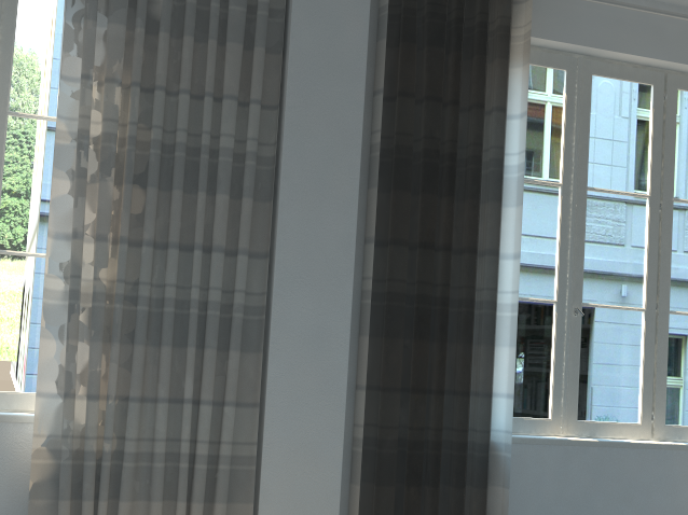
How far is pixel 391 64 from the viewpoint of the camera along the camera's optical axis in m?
4.60

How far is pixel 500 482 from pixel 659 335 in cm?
126

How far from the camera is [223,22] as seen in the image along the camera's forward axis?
14.2ft

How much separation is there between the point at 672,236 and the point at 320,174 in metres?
2.08

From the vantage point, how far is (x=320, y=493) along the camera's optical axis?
4.21 m

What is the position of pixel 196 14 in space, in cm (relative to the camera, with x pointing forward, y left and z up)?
(428, 66, 109)

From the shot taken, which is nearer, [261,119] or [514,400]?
[261,119]

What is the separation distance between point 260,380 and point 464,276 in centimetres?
110

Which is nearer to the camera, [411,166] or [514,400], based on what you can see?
[411,166]

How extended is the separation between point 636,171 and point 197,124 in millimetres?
2394

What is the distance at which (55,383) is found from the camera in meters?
3.90

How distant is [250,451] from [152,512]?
0.49 m

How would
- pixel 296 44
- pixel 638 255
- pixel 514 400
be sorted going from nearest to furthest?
pixel 296 44
pixel 514 400
pixel 638 255

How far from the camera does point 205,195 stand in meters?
4.16

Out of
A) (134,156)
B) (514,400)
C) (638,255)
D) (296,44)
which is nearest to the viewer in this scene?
(134,156)

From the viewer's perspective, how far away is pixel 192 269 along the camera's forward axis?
4.12 metres

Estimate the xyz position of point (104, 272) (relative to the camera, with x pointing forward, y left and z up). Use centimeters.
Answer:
(397, 101, -6)

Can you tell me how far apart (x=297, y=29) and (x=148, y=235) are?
1159 millimetres

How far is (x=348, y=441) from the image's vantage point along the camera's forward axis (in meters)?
4.40

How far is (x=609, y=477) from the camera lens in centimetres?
486

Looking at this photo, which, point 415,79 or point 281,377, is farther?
point 415,79

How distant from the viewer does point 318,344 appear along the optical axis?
4.26m

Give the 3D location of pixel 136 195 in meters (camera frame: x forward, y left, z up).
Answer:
(4.12, 0.90, 0.27)
